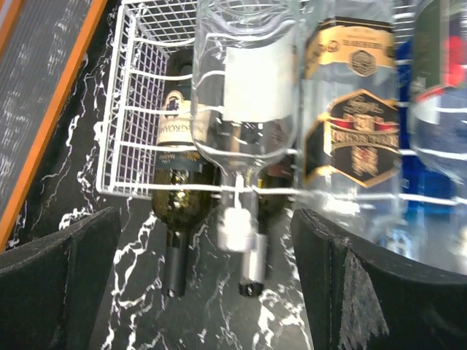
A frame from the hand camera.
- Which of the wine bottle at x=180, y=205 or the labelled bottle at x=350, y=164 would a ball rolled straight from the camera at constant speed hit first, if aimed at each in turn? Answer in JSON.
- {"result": "the labelled bottle"}
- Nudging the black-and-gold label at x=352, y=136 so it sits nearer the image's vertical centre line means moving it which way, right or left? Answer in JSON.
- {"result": "left"}
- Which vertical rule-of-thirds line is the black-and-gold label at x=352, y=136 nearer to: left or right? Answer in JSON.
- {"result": "right"}
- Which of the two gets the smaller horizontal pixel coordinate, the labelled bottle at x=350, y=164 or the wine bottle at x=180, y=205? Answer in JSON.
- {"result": "the wine bottle"}
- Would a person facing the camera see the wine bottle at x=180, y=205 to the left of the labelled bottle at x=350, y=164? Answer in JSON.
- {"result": "no"}
